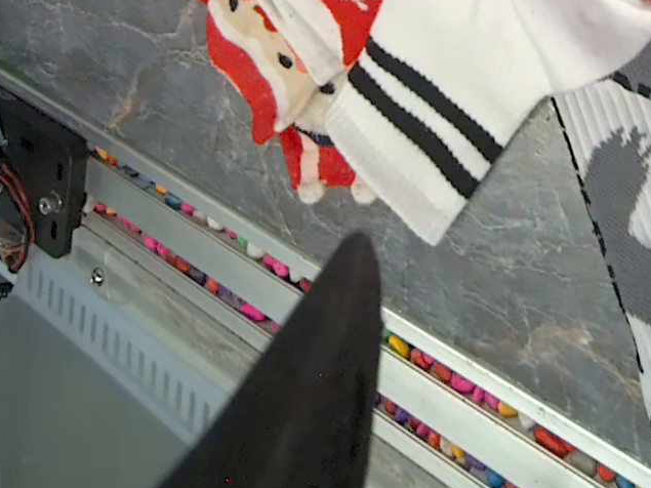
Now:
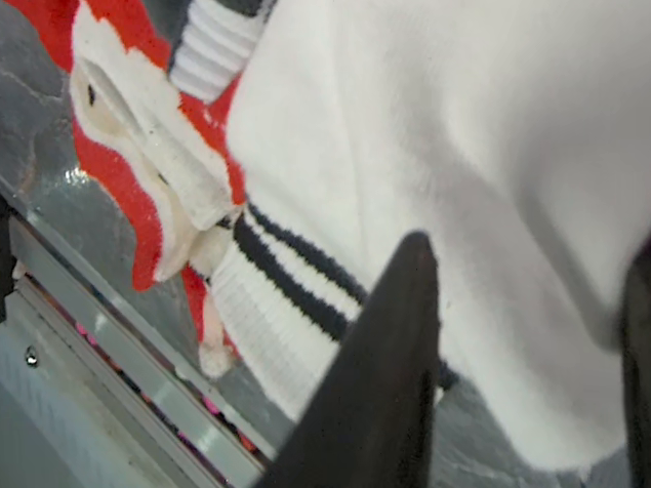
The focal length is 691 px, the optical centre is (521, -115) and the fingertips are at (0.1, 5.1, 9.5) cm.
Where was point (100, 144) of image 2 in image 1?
[232, 42]
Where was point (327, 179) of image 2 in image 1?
out of view
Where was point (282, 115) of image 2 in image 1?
out of view
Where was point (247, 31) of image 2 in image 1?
out of view
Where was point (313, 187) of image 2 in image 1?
out of view
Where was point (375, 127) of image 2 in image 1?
out of view
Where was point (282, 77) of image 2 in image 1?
out of view
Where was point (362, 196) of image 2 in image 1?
out of view
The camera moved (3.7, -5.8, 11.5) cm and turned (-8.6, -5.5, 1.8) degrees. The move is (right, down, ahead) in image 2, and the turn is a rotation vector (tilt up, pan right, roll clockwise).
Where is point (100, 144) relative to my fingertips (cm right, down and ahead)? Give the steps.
Same point in image 1: (232, 42)
Lens distortion: small
With the camera's turn undone = (232, 42) rotated by (8.6, 5.5, -1.8) degrees = (316, -60)
Shift in x = 316 - 100 = 216 px
Pixels from centre = 316 - 521 = -205 px
Depth = (focal length * move right - pixels from centre * move ahead) / shift = (691 * 3.7 - (-205) * 11.5) / 216 = (2556.7 - (-2357.5)) / 216 = 4914.2 / 216 = 22.8 cm
Right of the camera: about -13.9 cm
Down from the camera: about 8.0 cm
From the fingertips = (right, down, depth) - fingertips = (-13.9, 8.0, 22.8) - (0.1, 5.1, 9.5) = (-14.0, 2.9, 13.3) cm
If I closed now, would that point be between the fingertips? no
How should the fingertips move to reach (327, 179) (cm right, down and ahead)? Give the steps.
Same point in image 1: out of view, so can't triangulate
Estimated depth: about 12.7 cm
Right of the camera: about -3.6 cm
Down from the camera: about 5.1 cm
From the fingertips = (right, down, depth) - fingertips = (-3.6, 5.1, 12.7) - (0.1, 5.1, 9.5) = (-3.7, 0.0, 3.2) cm
If I closed now, would that point be between the fingertips? no
